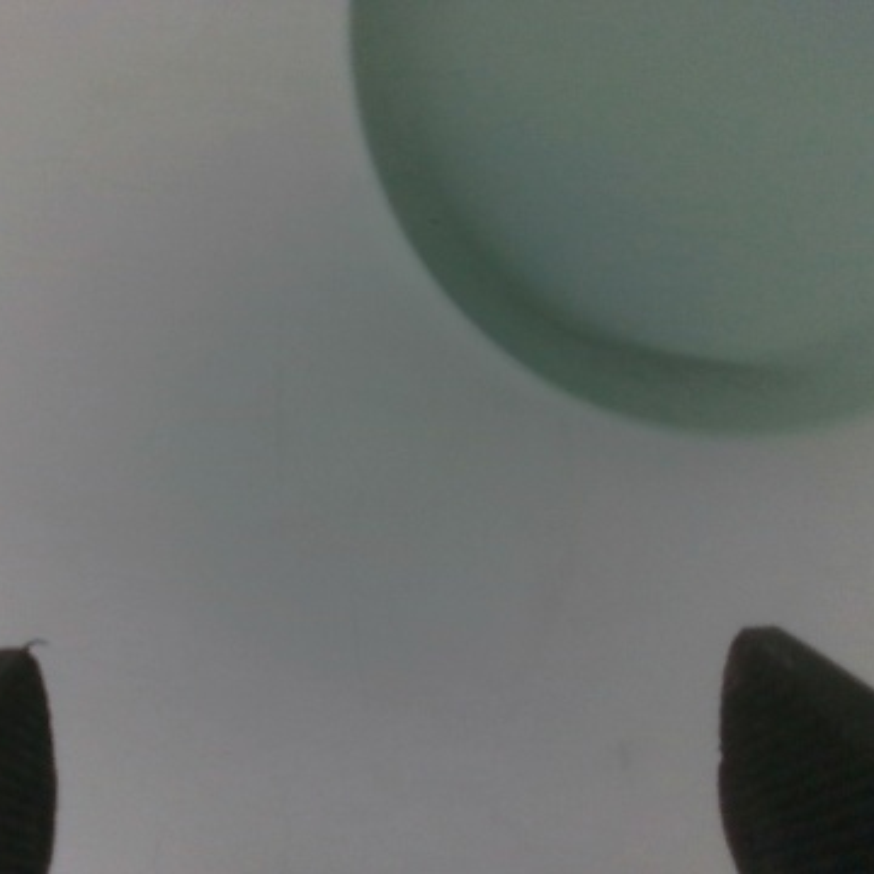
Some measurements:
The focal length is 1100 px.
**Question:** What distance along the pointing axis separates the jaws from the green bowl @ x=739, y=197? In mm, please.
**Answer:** Around 177 millimetres

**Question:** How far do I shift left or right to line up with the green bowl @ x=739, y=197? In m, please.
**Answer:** 0.093 metres to the right

